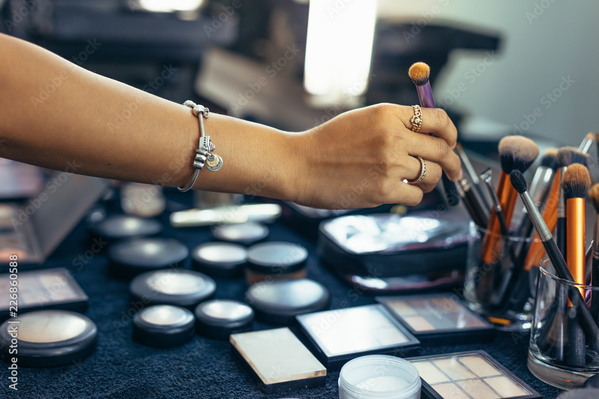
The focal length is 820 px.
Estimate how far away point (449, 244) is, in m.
0.781
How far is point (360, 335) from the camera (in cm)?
66.2
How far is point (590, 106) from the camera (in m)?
0.903
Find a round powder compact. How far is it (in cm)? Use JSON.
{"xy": [172, 288], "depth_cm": 73.2}
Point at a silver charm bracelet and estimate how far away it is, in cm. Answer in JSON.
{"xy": [202, 146], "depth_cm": 62.8}
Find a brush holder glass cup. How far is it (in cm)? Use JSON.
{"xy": [499, 279], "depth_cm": 69.4}
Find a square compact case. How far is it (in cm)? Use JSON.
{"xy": [355, 334], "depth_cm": 66.3}
